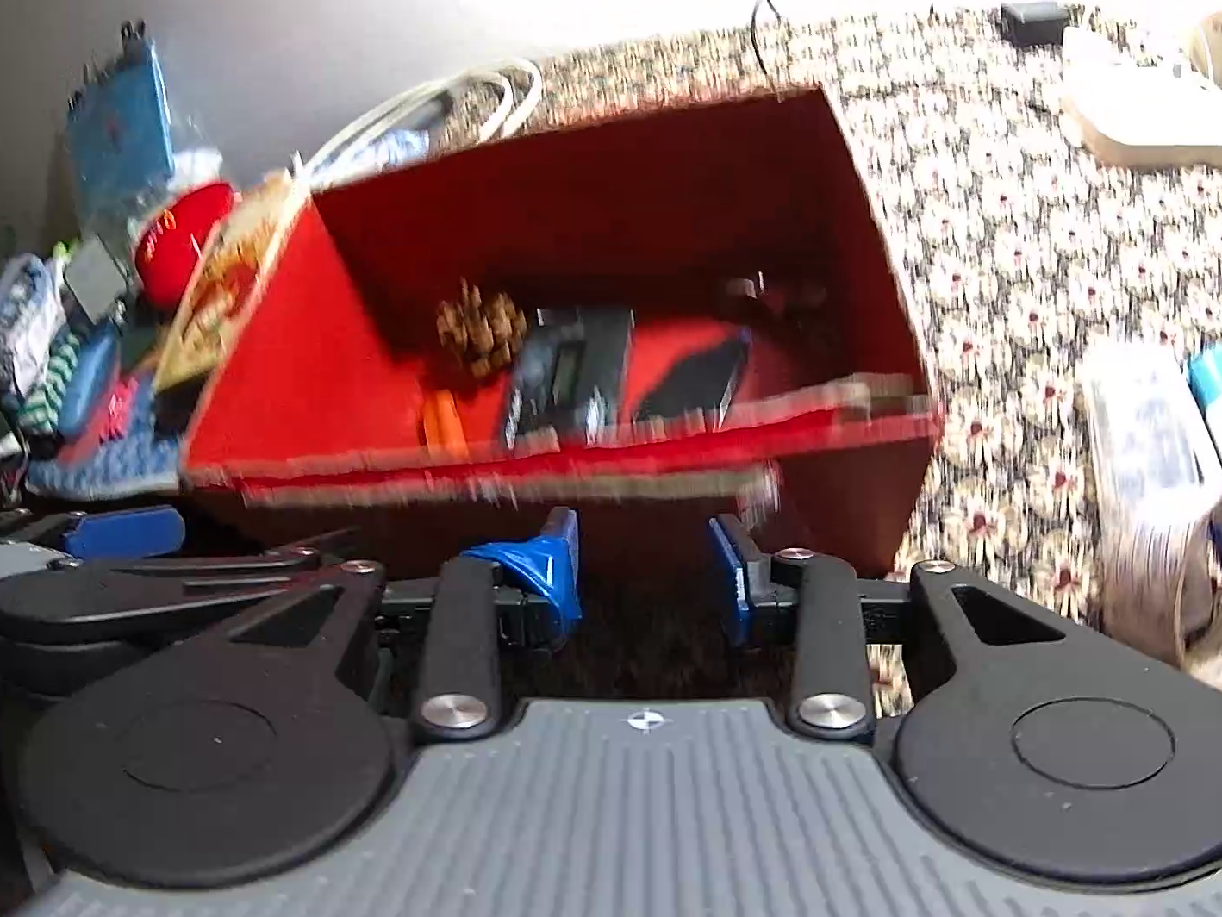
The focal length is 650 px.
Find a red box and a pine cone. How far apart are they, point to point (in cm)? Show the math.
Red box: pixel (643, 211), depth ≈ 33.3 cm
Pine cone: pixel (485, 336), depth ≈ 34.7 cm
Offset across the image ≈ 10.8 cm
Depth offset = 34.7 − 33.3 = 1.4 cm
Straight-line distance = √(offset across the image² + depth offset²) = √(10.8² + 1.4²) = 10.9 cm
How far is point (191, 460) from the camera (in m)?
0.22
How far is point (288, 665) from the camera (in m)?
0.06
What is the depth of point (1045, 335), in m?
0.30
